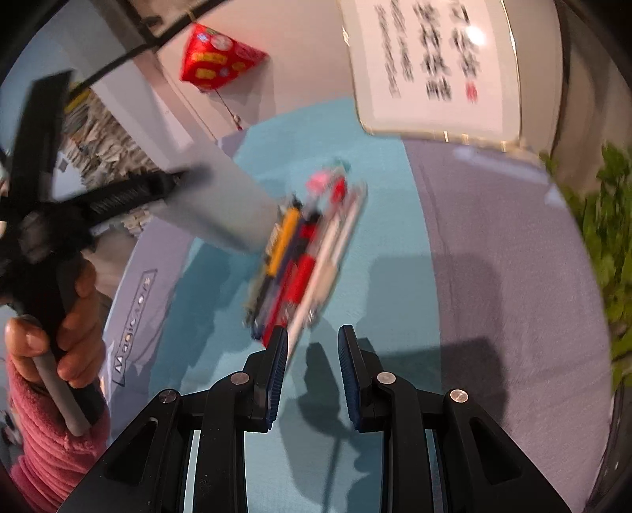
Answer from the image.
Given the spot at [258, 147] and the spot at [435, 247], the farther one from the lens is the spot at [258, 147].
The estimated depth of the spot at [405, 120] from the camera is 22 cm.
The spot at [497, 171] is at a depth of 17 cm.
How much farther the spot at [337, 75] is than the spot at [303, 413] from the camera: 31 cm.
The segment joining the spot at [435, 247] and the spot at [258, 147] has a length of 30 cm.
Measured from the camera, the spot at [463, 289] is 14 cm away.
